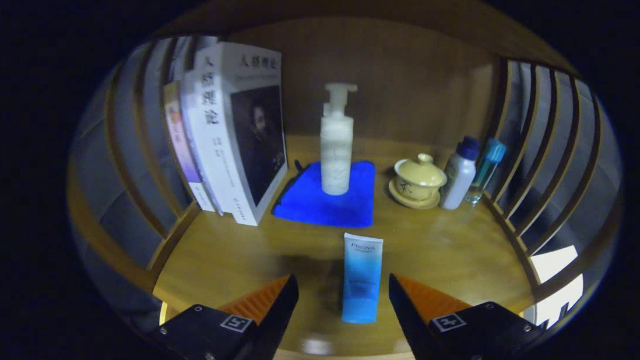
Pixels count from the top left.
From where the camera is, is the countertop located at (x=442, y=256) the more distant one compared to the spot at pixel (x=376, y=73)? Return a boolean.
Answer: false
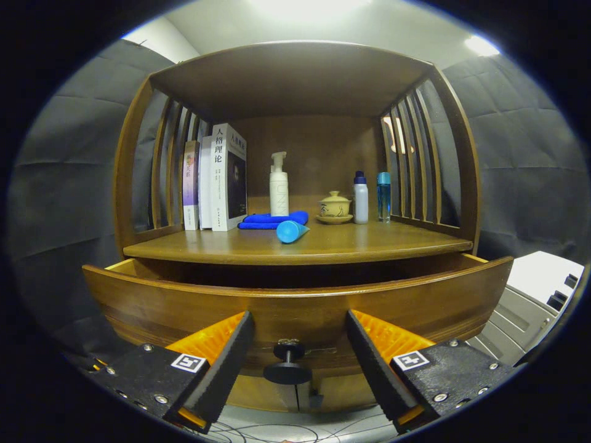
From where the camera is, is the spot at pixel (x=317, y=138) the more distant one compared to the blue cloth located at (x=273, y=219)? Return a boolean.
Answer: true
